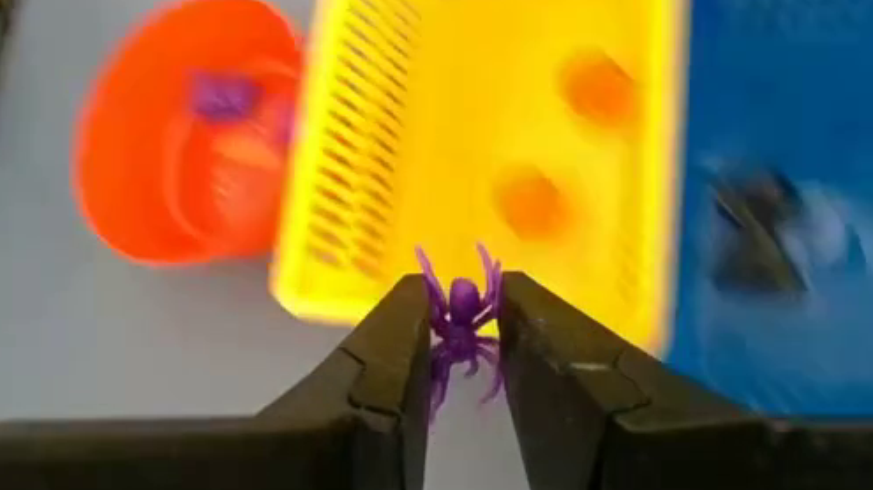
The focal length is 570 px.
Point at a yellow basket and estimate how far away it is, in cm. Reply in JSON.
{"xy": [499, 2], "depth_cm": 23.7}
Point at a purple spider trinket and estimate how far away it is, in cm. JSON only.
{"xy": [464, 312], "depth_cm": 9.3}
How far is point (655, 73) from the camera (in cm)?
15.7
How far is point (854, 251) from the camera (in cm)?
17.3
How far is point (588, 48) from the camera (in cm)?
21.8
